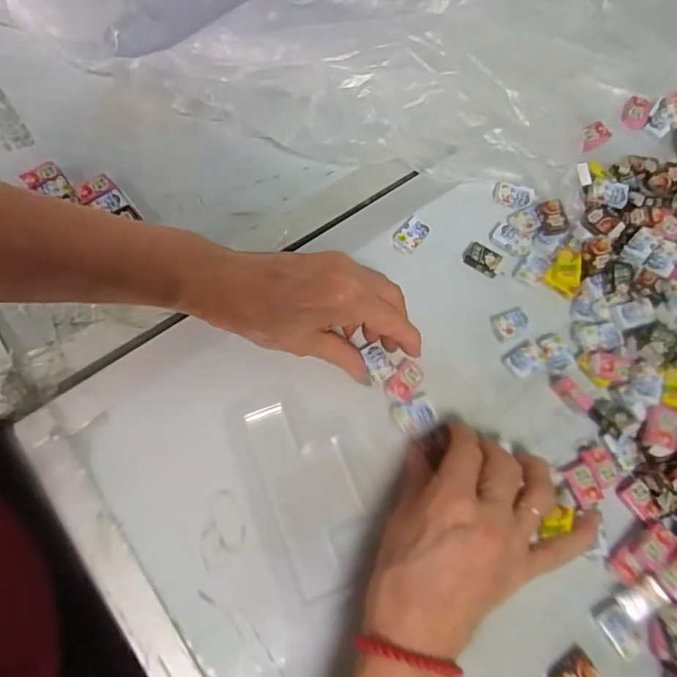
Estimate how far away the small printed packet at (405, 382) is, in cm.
35.4
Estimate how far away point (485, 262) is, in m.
0.380
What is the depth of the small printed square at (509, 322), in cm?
37.3
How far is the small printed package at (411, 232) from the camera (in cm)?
38.7
